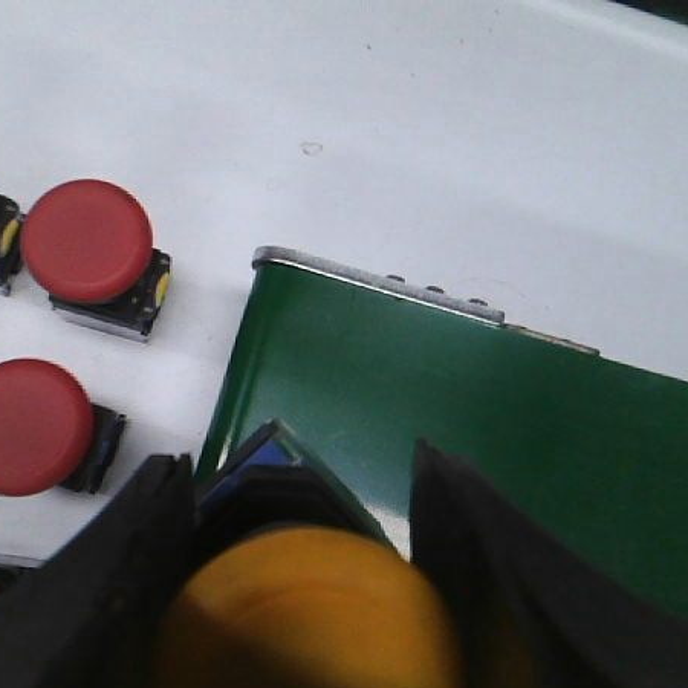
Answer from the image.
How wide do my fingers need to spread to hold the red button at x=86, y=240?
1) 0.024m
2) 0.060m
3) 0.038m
3
